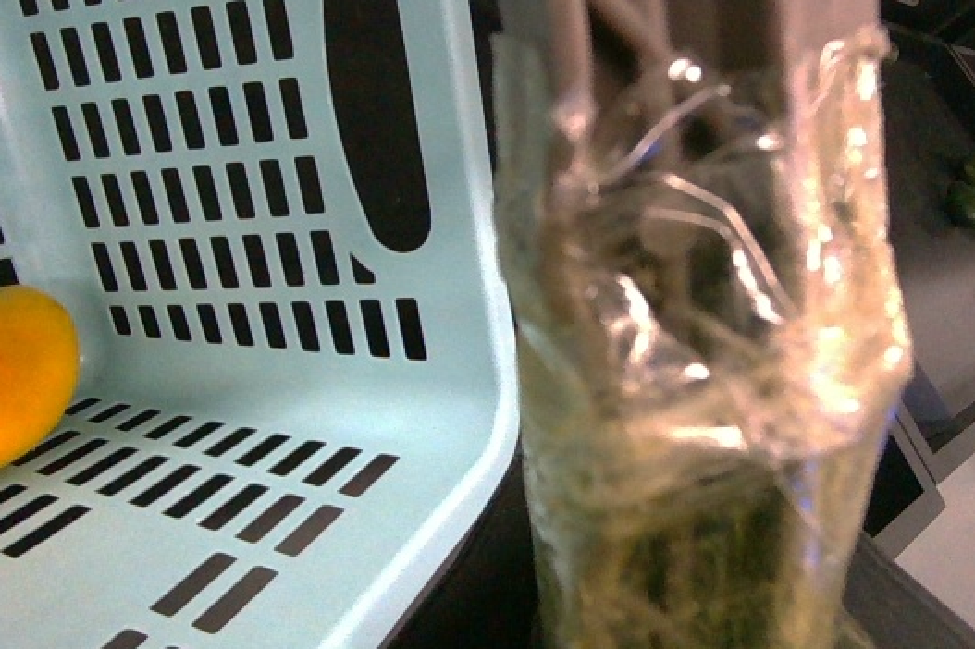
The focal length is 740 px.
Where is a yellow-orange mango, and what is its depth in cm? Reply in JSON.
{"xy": [13, 370], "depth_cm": 25.9}
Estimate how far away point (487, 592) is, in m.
0.069
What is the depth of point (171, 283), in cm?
29.5
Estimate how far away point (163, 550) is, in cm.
22.0
